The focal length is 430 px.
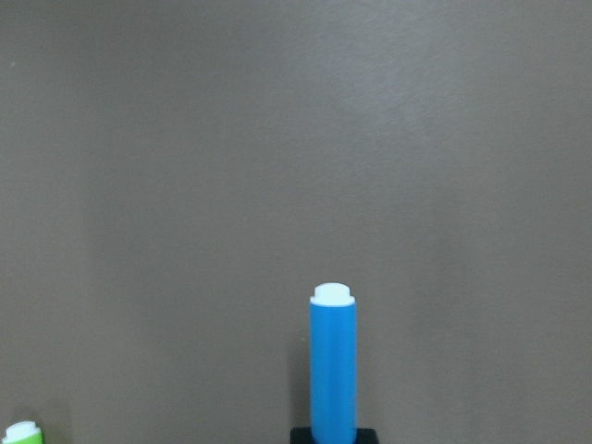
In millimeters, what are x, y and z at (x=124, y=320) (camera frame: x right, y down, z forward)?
(-77, 45, 192)

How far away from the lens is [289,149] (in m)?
0.195

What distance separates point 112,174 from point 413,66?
14.7 cm

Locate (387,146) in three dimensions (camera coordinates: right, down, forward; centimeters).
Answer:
(4.1, -3.3, 19.3)

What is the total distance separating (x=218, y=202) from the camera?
19.5 cm

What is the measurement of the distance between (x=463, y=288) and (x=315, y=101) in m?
0.106

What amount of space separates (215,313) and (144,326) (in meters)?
0.033

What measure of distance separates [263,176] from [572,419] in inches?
6.63

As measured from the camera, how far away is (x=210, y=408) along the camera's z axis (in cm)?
18.7

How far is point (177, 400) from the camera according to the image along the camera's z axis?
0.616 feet

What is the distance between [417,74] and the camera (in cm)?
19.5

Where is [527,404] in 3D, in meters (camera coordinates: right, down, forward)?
(0.098, 0.078, 0.180)

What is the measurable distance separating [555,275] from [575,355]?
0.114 feet

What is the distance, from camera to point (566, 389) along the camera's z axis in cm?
18.0

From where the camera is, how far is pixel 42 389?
0.617ft

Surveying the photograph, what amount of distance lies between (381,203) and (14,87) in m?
0.181

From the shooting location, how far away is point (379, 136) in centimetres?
19.3

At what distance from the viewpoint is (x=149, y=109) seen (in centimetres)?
20.0
